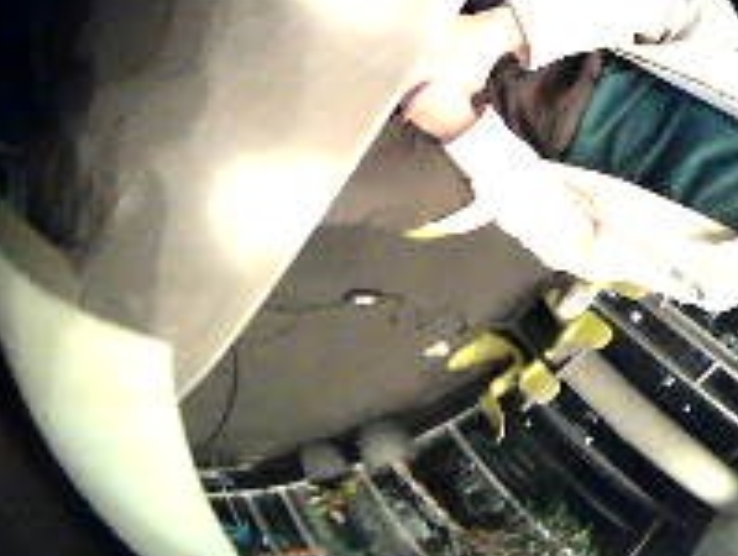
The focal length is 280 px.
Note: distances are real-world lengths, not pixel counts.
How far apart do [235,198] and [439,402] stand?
3746mm

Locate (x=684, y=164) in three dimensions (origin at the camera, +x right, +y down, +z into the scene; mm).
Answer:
(395, -111, 182)

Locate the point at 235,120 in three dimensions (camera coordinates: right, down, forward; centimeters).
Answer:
(-4.4, -4.2, 7.6)

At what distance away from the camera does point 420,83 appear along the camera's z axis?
0.270m

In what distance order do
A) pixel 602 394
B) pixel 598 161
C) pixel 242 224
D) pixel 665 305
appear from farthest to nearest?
1. pixel 602 394
2. pixel 665 305
3. pixel 598 161
4. pixel 242 224

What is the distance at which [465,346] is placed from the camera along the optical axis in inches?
98.01

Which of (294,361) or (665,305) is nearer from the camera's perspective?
(294,361)

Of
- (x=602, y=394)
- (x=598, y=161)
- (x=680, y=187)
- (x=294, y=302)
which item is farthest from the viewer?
(x=602, y=394)

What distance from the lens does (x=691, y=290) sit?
24.8 cm

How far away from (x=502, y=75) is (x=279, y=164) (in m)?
0.376

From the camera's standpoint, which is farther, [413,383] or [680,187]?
[413,383]

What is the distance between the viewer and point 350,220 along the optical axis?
0.392 meters

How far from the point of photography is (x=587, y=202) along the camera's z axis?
31.0 cm

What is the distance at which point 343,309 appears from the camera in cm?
145.0

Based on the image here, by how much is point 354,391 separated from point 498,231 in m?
1.572

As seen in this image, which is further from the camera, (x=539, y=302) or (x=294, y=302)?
(x=539, y=302)

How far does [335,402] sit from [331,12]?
2.425 m

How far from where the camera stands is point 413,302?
1620 millimetres

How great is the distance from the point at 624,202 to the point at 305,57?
1.338ft

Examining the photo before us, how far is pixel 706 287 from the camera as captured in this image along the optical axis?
217 millimetres

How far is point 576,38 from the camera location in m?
0.174

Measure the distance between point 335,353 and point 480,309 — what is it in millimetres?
1074

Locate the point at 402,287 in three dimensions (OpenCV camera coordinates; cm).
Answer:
(16.7, 5.0, 148.6)
